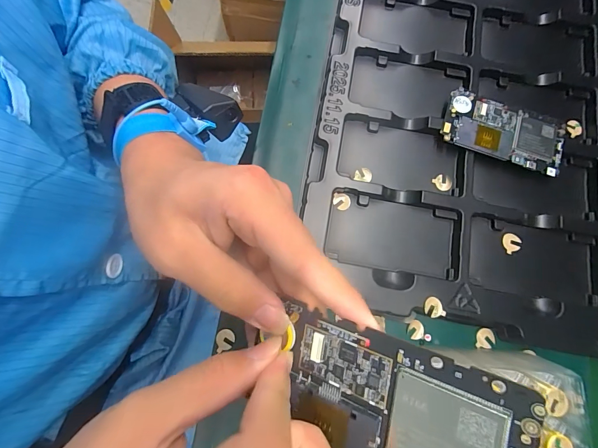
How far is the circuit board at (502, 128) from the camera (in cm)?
35.6
